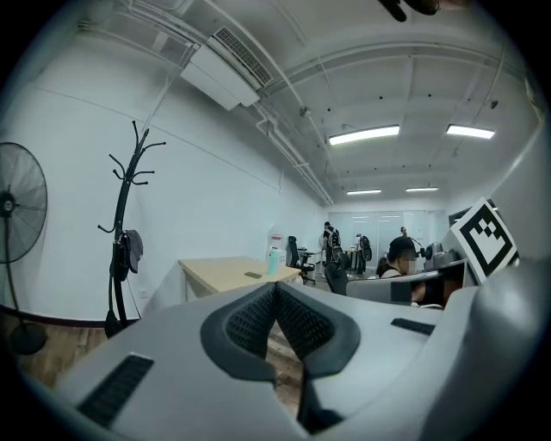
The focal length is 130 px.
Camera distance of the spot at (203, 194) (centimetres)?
Approximately 158.9 centimetres.
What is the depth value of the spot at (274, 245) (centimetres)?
265.4 centimetres from the camera.
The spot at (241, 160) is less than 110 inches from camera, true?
yep
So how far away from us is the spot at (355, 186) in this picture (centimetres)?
Somewhere near 553.5 centimetres.
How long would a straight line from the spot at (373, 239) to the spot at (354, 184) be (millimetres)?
Best guess: 2626 millimetres.
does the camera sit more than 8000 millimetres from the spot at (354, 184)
nope
